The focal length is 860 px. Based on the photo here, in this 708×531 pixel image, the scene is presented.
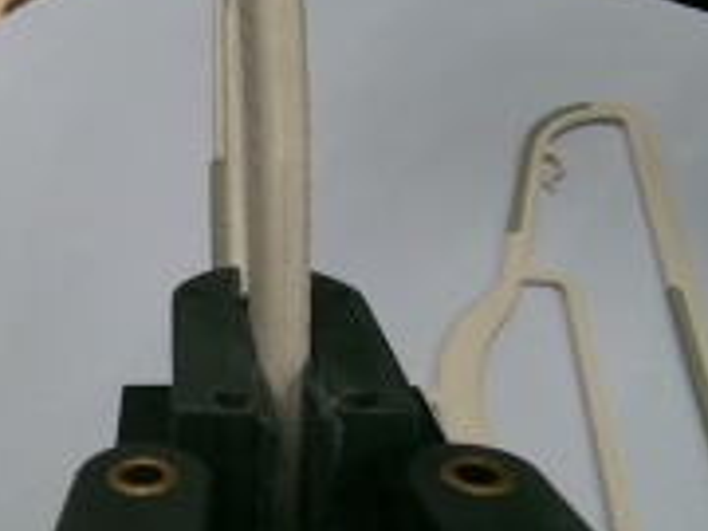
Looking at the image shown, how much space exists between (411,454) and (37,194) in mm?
384

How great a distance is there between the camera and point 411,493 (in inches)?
2.86

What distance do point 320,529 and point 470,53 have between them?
499 mm

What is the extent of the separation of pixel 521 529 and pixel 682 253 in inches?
16.48

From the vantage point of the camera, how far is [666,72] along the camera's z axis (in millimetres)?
563

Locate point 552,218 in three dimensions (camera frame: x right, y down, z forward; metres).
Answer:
(0.097, -0.024, 0.466)

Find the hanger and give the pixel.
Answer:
[269,116]

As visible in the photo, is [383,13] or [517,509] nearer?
[517,509]

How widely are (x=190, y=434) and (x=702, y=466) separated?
0.35m

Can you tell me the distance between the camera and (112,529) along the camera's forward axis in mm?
63

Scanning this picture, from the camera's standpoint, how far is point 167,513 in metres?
0.07

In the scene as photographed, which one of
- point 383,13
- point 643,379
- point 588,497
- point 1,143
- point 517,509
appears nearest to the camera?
point 517,509

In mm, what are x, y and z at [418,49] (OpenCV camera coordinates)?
(37, -133, 548)

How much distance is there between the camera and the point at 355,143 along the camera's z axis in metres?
0.48

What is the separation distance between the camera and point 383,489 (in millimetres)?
79

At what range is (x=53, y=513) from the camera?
0.31m

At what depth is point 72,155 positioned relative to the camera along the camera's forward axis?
44.2cm

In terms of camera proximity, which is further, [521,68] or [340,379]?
[521,68]
